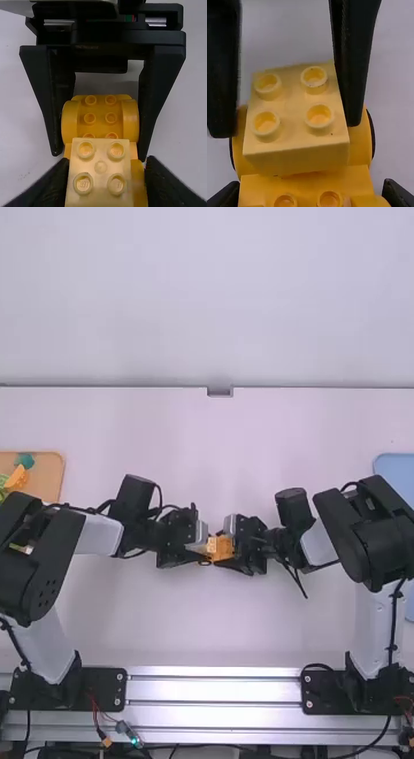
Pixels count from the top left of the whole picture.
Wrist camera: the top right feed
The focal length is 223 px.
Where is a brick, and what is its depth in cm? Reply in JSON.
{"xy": [295, 115], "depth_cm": 7.4}
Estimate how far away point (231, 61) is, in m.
0.08
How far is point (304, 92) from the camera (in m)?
0.08
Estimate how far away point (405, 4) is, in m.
0.20
